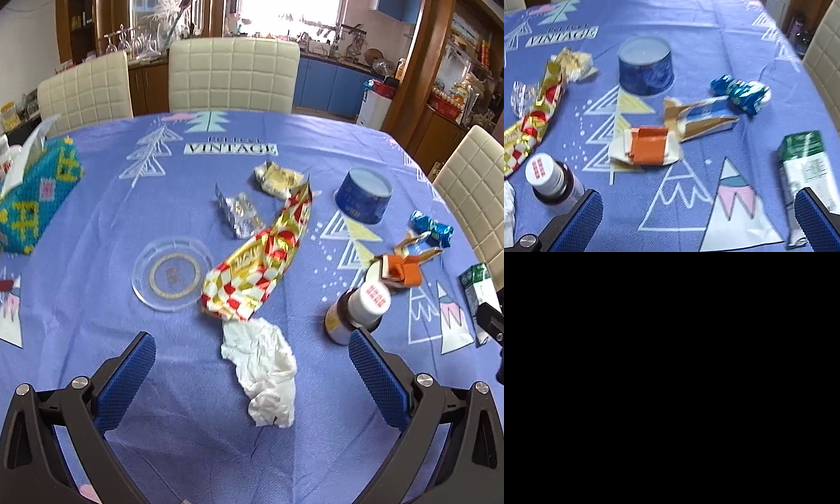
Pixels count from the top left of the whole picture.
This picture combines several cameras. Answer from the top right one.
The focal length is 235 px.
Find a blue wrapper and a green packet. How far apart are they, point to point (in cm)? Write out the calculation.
Blue wrapper: pixel (739, 92), depth ≈ 28.6 cm
Green packet: pixel (807, 173), depth ≈ 22.4 cm
Offset in the image plane ≈ 11.2 cm
Depth offset = 28.6 − 22.4 = 6.2 cm
Total distance = √(offset in the image plane² + depth offset²) = √(11.2² + 6.2²) = 12.8 cm
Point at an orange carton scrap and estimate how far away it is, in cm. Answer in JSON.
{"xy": [648, 147], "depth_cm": 22.9}
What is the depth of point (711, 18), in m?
0.457
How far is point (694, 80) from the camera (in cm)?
33.6
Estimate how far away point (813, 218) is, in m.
0.089
